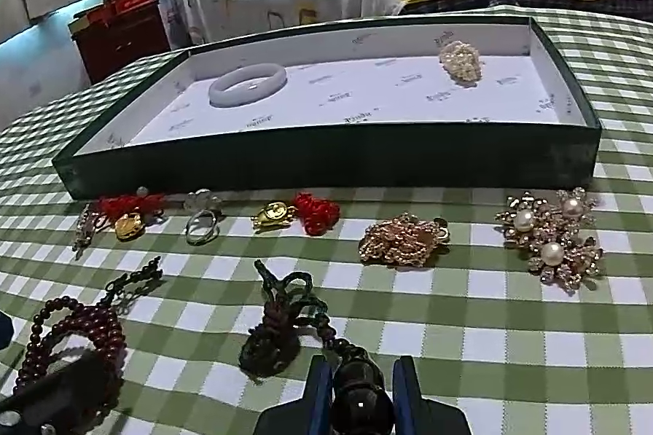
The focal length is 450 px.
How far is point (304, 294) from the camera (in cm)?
17.5
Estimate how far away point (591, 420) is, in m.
0.121
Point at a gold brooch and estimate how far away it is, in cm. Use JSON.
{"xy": [401, 241], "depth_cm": 18.1}
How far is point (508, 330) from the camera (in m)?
0.152
